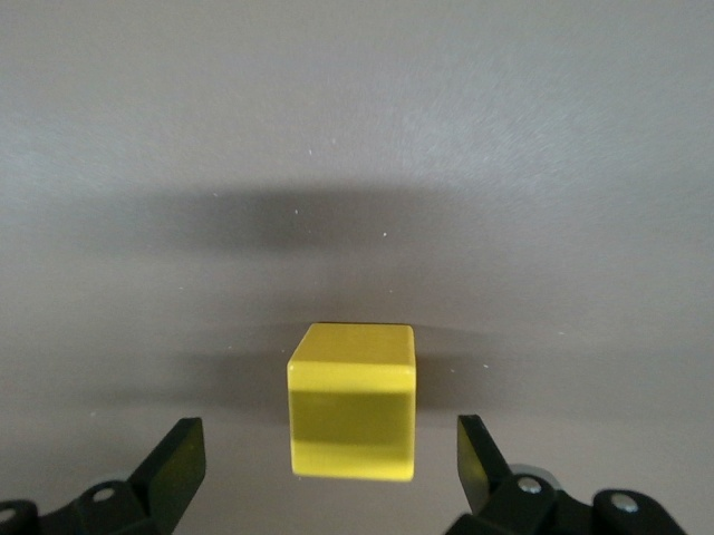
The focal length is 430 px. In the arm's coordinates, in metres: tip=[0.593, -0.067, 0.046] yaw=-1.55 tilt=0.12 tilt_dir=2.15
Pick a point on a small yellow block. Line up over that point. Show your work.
Small yellow block: pixel (350, 370)
Spot straight below the gripper: (336, 408)
Error right in the picture ≈ 0.006 m
Error up in the picture ≈ 0.016 m
Picture right, in the arm's axes = (cos(yaw), sin(yaw)) = (cos(-1.55), sin(-1.55)) = (0.021, -1.000)
Picture up, in the arm's axes = (-sin(yaw), cos(yaw)) = (1.000, 0.021)
Move = error right × picture right + error up × picture up = 0.006 × (0.021, -1.000) + 0.016 × (1.000, 0.021) = (0.016, -0.006) m
New position = tip + move = (0.593, -0.067) + (0.016, -0.006) = (0.609, -0.073) m
Distance to move = √(0.016² + (-0.006)²) = 0.017 m
Lined up to begin with (within 0.02 m)? 0.017 < 0.02, so yes
